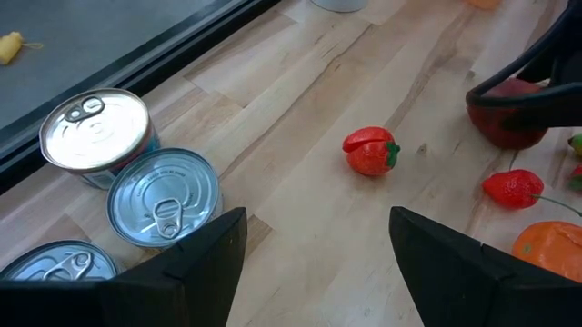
Someone wants to drag the small red tomato @ (370, 146) to the strawberry @ (514, 187). Do they drag it right or left in the picture?
A. left
B. right
Answer:
B
Does the small red tomato @ (370, 146) measure less than 3.1 centimeters in width?
A. Yes
B. No
Answer:
B
